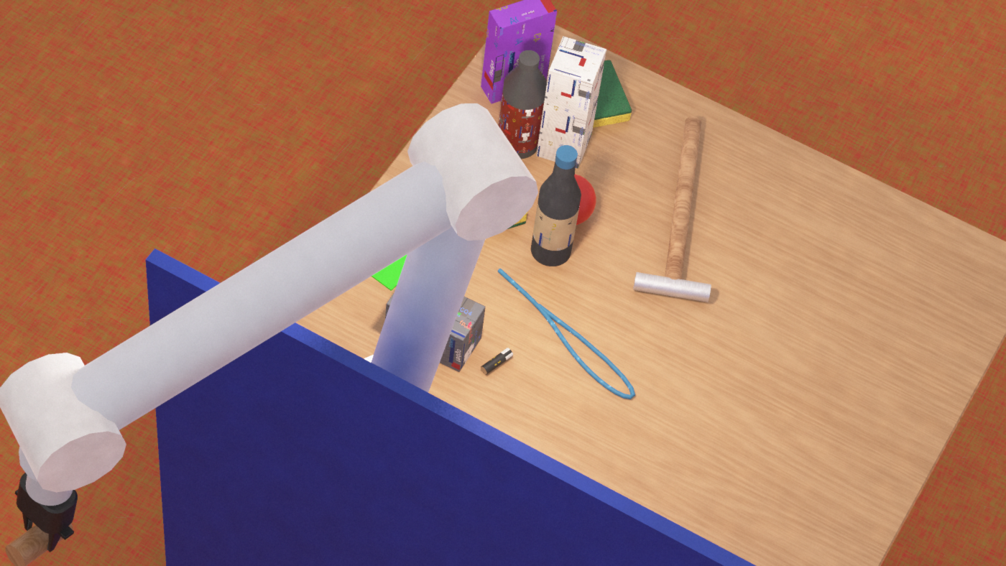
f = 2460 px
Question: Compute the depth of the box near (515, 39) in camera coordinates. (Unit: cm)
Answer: 366 cm.

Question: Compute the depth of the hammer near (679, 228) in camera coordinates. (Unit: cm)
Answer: 362 cm.

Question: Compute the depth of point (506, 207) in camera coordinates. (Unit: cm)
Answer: 286 cm.

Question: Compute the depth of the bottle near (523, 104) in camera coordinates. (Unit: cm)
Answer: 360 cm.

